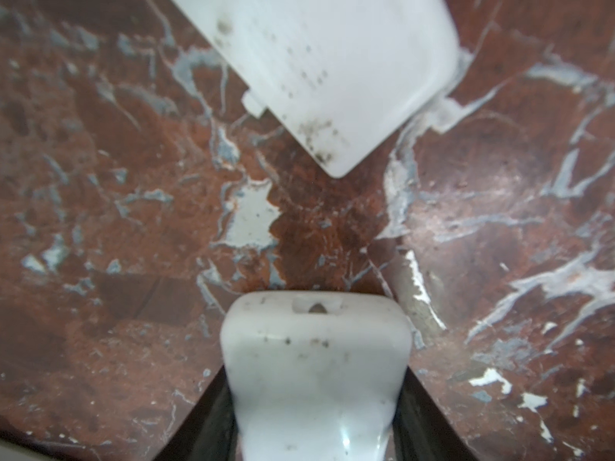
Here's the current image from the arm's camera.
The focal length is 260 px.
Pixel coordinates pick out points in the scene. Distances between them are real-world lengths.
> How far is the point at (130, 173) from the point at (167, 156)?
~1.2 cm
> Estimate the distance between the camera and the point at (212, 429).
~6.9 cm
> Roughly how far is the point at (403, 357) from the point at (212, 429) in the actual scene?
~5.4 cm
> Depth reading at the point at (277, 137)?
~6.1 cm
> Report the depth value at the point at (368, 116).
~5.3 cm
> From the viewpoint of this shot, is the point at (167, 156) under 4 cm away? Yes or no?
No
